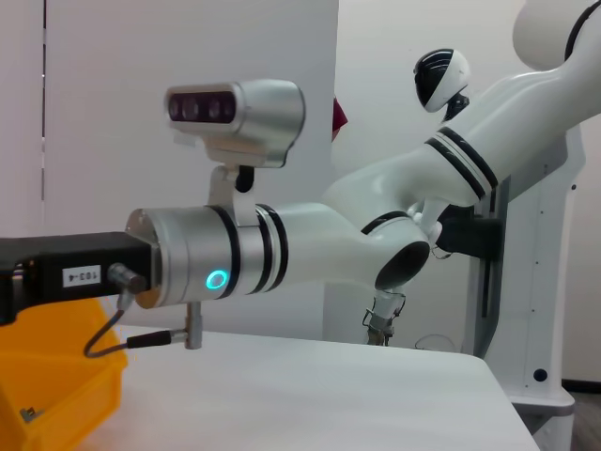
For this image, determine the depth of the point at (540, 337). Reply in plain English.
Answer: Somewhere near 190 cm.
What is the depth value of the point at (422, 436)? Reply in plain English.
Answer: Depth: 48 cm.
Could you tell me how far apart the point at (422, 436) and the point at (540, 337) really are? Reply in plain English.
Answer: Just about 159 cm.
Which one is farther, camera-wise: the point at (518, 241) or the point at (270, 392)? Reply in plain English.
Answer: The point at (518, 241) is more distant.
How far is the point at (557, 246) from me, looking through this camera? Reply in plain English.
Answer: Around 188 cm.
Determine the distance from the point at (501, 359) to the point at (557, 246). Reply in plain English.
Answer: Close to 41 cm.
